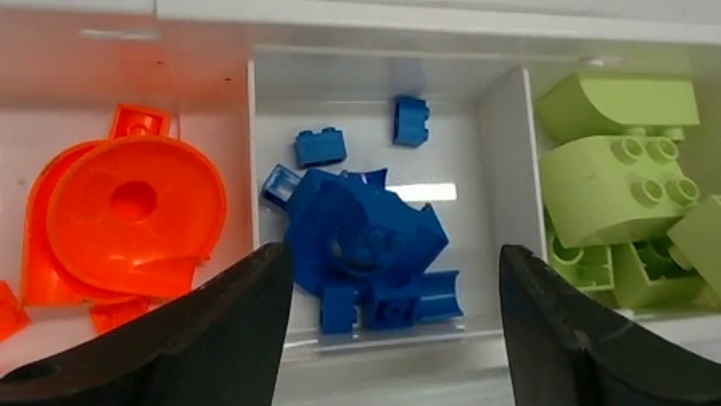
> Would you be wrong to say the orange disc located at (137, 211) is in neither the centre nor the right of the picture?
No
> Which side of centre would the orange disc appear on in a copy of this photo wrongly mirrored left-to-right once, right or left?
Right
